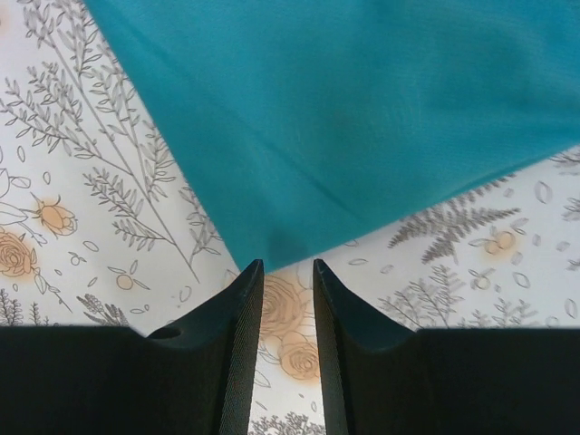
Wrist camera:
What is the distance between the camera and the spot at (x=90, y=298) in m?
0.197m from the camera.
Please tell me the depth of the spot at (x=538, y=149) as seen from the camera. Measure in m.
Roughly 0.153m.
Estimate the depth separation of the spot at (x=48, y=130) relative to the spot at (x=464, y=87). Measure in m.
The gap is 0.022m.
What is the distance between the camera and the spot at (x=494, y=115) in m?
Depth: 0.148m.
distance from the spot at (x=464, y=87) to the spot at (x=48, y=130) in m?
It comes to 0.187m.
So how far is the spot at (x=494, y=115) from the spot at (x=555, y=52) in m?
Somewhere around 0.029m.
